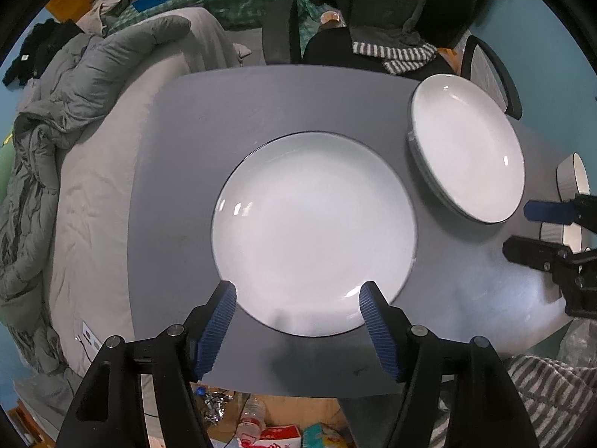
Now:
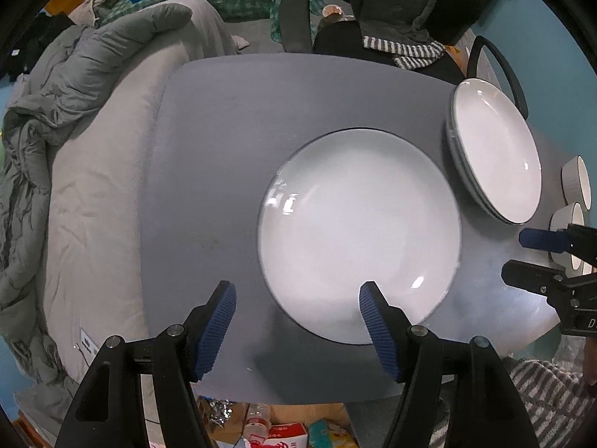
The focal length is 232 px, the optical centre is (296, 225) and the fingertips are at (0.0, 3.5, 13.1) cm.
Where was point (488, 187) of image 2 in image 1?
[459, 187]
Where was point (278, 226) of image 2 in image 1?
[230, 227]
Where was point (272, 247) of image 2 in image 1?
[225, 247]
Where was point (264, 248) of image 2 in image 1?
[216, 248]
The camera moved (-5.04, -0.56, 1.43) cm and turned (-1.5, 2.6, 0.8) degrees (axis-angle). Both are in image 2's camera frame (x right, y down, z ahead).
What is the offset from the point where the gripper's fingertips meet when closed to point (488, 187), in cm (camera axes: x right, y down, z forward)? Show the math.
Same point in image 1: (459, 187)
Lens distortion: too large to triangulate
Depth: about 18.3 cm
Right of the camera: about 20.7 cm
Down from the camera: about -4.1 cm
From the fingertips = (right, down, depth) - fingertips = (20.7, -4.1, 18.3) - (0.0, 3.5, 13.1) = (20.7, -7.6, 5.2) cm
Between the fingers? no
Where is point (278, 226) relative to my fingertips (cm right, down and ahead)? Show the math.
Same point in image 1: (230, 227)
Lens distortion: small
With the camera's turn undone = (230, 227) rotated by (1.5, -2.6, -0.8) degrees = (218, 222)
Disparity in x = 218 - 278 = -60 px
Pixels from centre = 218 - 296 = -78 px
Depth = (focal length * move right - pixels from centre * move ahead) / disparity = (232 * (-5.04) - (-78) * 1.43) / (-60) = (-1169.28 - (-111.54)) / (-60) = -1057.74 / (-60) = 17.6 cm
Right of the camera = (x - centre x) * depth / focal length = (278 - 296) * 17.6 / 232 = -1.4 cm
Down from the camera = (y - centre y) * depth / focal length = (226 - 225) * 17.6 / 232 = 0.1 cm
From the fingertips = (right, down, depth) - fingertips = (-1.4, 0.1, 17.6) - (0.0, 3.5, 13.1) = (-1.4, -3.4, 4.5) cm
Between the fingers? no
